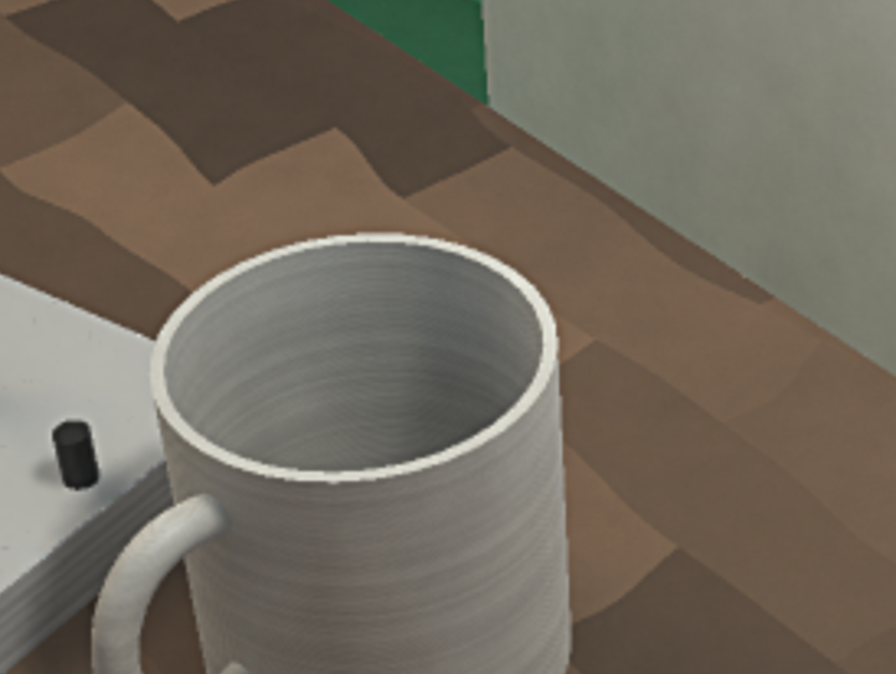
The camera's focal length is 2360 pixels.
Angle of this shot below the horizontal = 36 deg
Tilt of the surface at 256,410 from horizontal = 90 deg
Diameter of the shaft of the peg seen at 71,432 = 1 cm
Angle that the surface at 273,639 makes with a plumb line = 0 deg
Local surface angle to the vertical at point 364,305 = 0 deg
